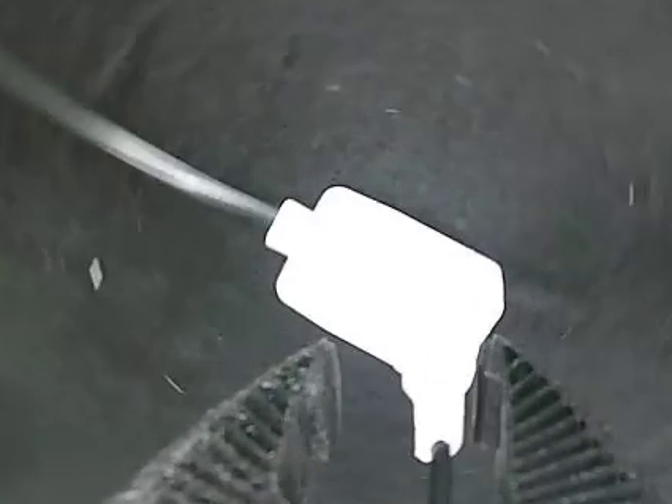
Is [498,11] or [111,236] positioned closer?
[498,11]

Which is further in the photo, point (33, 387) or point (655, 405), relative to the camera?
point (33, 387)

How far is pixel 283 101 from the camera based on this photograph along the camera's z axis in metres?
0.168

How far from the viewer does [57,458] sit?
220 mm

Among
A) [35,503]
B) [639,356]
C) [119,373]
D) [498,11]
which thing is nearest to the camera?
[498,11]

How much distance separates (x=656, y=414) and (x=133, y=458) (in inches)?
5.91

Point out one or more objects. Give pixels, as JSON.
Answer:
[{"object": "grey cable", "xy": [135, 158]}]

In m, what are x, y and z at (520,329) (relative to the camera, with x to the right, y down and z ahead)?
(0.048, 0.020, 0.184)

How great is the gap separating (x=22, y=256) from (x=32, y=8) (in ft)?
0.205

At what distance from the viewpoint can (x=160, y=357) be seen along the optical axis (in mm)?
201

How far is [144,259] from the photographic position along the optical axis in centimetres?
18.9

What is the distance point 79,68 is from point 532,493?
0.449 feet

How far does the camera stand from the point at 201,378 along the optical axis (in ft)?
0.662

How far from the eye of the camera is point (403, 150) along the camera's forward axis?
169 millimetres

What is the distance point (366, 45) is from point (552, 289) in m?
0.076

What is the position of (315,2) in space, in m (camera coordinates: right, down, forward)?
(-0.004, -0.054, 0.158)

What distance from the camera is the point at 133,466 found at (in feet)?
0.713

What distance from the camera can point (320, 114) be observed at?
168mm
